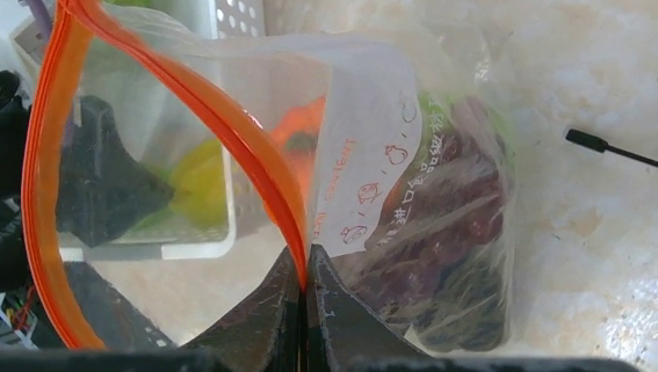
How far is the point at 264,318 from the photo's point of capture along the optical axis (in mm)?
89

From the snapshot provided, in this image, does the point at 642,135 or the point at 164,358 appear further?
the point at 642,135

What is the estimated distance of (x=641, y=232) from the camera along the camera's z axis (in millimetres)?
306

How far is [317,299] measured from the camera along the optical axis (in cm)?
10.0

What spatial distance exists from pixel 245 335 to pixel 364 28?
31.9 centimetres

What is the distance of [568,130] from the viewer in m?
0.319

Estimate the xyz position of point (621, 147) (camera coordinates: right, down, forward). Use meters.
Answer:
(0.179, -0.023, 0.309)

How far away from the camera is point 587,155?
31.6cm

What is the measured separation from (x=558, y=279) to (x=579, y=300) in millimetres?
18

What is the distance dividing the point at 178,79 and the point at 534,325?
302 millimetres

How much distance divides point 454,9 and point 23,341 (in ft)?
1.784

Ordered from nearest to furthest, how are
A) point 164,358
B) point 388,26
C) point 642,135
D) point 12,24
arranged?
point 164,358, point 12,24, point 642,135, point 388,26

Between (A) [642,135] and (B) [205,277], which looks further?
(B) [205,277]

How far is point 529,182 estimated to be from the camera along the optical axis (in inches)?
13.01

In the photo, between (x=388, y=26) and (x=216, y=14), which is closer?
(x=216, y=14)

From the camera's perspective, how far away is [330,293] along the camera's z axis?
0.103 m

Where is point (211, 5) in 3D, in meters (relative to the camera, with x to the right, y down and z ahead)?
(-0.077, -0.119, 0.328)

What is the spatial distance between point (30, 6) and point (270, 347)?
0.283m

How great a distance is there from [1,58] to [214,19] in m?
0.129

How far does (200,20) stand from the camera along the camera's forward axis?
427 millimetres

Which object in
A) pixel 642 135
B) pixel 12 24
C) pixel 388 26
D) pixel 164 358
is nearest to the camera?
pixel 164 358

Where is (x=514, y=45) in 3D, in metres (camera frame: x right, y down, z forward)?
(0.122, -0.092, 0.331)

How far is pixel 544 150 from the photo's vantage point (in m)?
0.326
